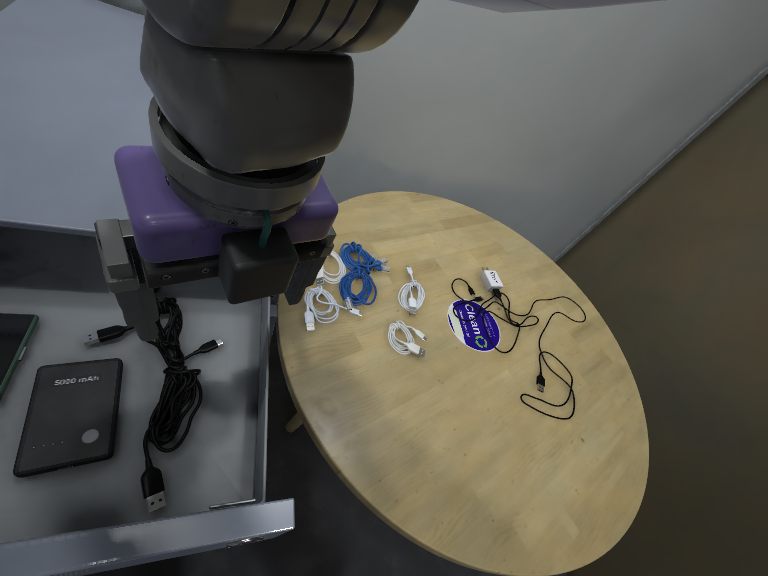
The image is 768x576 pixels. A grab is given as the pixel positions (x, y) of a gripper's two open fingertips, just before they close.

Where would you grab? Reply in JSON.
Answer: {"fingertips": [[132, 433], [201, 435]]}

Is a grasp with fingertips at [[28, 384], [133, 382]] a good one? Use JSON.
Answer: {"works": true}

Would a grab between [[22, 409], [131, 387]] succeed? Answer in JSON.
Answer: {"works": true}

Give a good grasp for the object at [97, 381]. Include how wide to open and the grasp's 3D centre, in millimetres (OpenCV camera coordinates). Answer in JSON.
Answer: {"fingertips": [[12, 424], [134, 405]], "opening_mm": 86, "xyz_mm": [-284, 117, 314]}

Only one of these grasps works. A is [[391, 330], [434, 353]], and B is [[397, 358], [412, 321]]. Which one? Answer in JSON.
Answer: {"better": "B", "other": "slips"}

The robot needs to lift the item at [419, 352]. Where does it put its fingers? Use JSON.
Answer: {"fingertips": [[400, 357], [411, 323]]}

